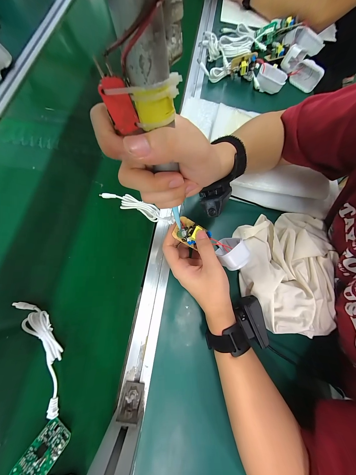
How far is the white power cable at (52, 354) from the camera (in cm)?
25.3
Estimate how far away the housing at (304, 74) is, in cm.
44.0
